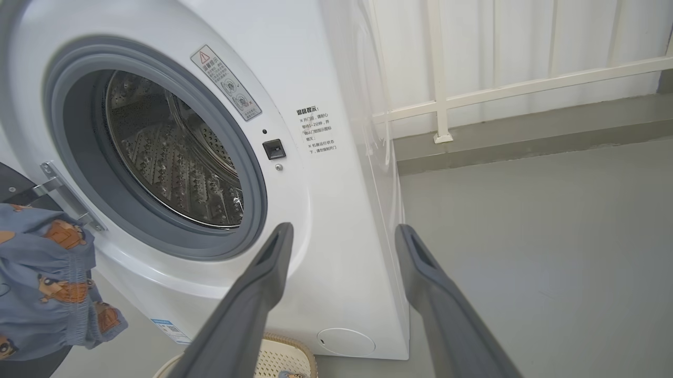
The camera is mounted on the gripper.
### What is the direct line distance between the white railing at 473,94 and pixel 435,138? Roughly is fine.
My estimate is 21 cm.

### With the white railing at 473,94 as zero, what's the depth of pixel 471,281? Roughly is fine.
Around -32 cm, I think.

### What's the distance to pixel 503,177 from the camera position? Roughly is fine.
That's 87 cm.

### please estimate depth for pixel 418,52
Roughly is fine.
Roughly 88 cm from the viewpoint.

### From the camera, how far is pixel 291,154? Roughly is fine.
Looks like 28 cm.

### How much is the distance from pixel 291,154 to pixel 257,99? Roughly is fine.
Straight line: 7 cm.

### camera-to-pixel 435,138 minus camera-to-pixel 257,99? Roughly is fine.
Looks like 77 cm.

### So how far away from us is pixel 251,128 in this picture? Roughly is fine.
Estimated at 28 cm.

